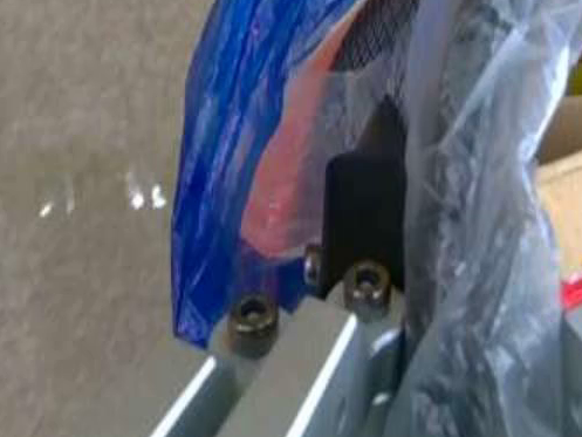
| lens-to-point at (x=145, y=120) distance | 47.6 cm |
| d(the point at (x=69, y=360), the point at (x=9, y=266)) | 6.3 cm |
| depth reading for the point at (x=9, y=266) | 41.5 cm |
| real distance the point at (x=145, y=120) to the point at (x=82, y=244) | 9.1 cm |
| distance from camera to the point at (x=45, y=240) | 42.6 cm |
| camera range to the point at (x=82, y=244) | 43.5 cm |
